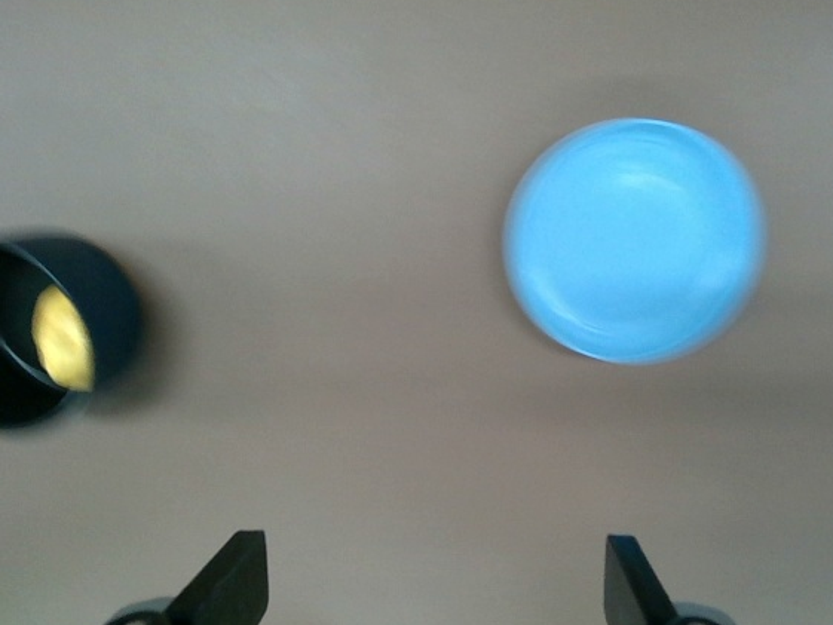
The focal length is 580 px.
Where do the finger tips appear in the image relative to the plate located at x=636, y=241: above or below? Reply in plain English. In the image, the finger tips are below the plate located at x=636, y=241.
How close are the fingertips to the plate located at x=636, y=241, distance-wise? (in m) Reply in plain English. The straight-line distance between the gripper tips and the plate located at x=636, y=241 is 0.382m.
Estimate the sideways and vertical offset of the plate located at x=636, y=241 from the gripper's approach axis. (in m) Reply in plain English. To center the plate located at x=636, y=241 on the tool axis, the gripper moves 0.148m to the right and 0.102m up.
